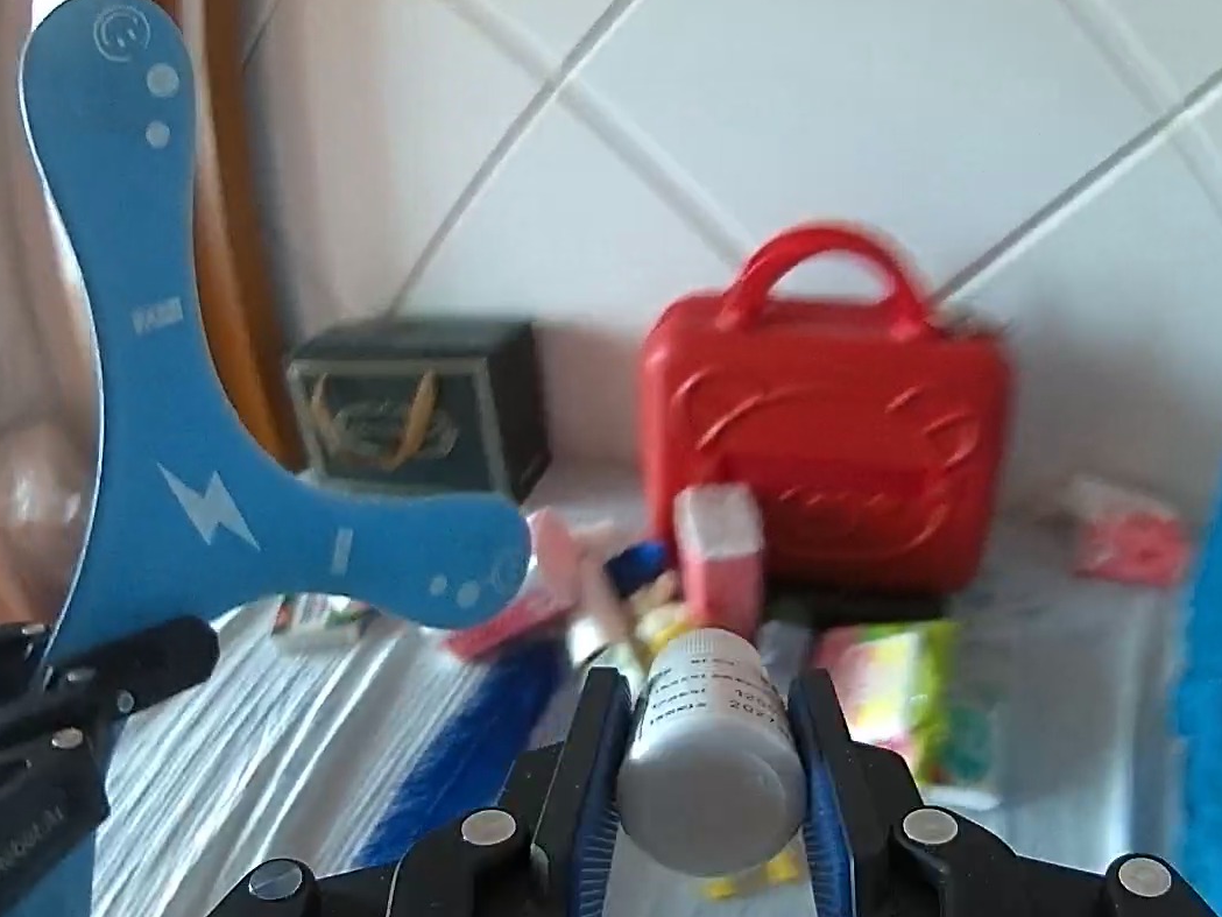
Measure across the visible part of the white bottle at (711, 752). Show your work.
Real size ≈ 2.5 cm
Edges: (618, 780), (789, 729)
Apparent size = √((789 − 618)² + (780 − 729)²) = 178 px
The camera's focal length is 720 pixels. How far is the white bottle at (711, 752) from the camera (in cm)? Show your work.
Depth = focal length × real size / apparent size = 720 × 2.5 / 178 = 10.1 cm
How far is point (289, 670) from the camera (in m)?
0.530
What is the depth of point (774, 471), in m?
0.558
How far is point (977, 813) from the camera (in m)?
0.421
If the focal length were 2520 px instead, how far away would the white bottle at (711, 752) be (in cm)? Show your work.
Depth = focal length × real size / apparent size = 2520 × 2.5 / 178 = 35.4 cm
